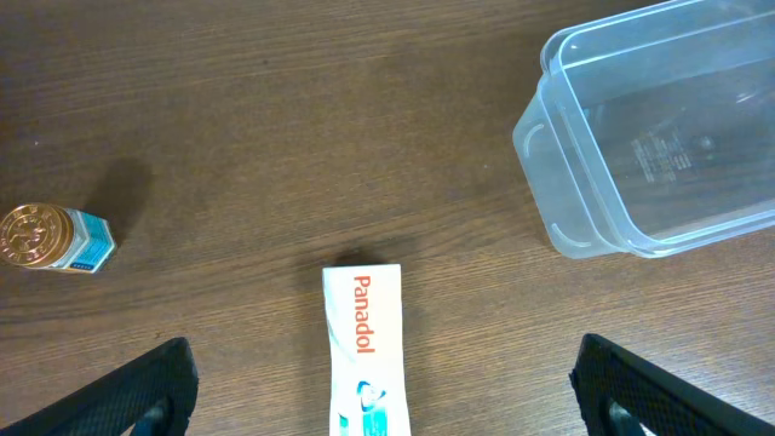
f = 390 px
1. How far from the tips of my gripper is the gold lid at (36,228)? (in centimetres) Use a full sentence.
From the fingertips, the distance to the gold lid at (36,228) comes to 25.0 centimeters.
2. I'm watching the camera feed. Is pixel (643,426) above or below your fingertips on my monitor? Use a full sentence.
In the photo, pixel (643,426) is below the fingertips.
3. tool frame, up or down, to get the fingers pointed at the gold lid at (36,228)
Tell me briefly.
Move the gripper down.
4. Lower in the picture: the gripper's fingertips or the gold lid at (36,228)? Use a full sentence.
The gripper's fingertips are lower in the picture.
